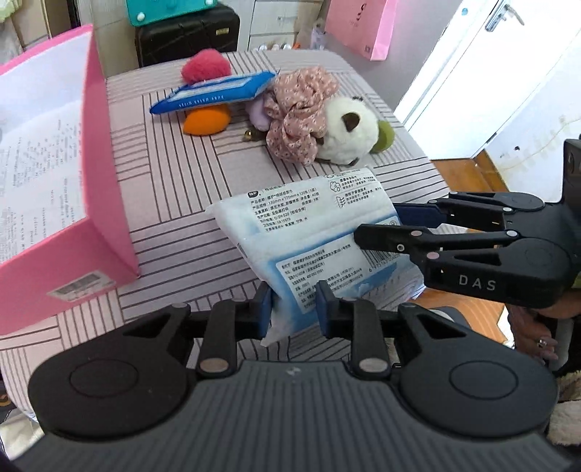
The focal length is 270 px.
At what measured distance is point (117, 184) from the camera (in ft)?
0.729

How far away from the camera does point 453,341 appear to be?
0.063 m

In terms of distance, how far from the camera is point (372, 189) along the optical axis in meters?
0.205

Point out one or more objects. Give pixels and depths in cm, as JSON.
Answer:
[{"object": "blue wipes pack", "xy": [214, 93], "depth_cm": 23.2}, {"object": "floral scrunchie", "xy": [297, 109], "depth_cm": 23.2}, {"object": "open pink box", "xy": [90, 181], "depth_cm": 12.4}, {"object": "white plush panda", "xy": [348, 127], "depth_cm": 24.5}]

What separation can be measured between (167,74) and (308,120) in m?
0.238

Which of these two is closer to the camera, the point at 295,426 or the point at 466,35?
the point at 295,426

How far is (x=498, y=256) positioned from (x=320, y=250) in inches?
4.18

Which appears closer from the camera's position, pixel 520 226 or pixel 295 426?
pixel 295 426

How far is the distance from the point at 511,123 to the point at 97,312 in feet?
6.275

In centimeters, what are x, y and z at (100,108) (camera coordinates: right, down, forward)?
(-19.3, -11.6, 20.2)

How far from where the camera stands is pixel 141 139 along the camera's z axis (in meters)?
0.257

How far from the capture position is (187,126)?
261 millimetres

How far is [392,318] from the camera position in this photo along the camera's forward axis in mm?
92

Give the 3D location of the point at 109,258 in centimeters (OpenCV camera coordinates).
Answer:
(-11.4, 2.2, 14.1)

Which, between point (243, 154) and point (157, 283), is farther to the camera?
point (243, 154)

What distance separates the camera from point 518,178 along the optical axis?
4.053 feet

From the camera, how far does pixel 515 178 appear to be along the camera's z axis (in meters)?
1.258

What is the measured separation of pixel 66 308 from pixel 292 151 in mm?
246
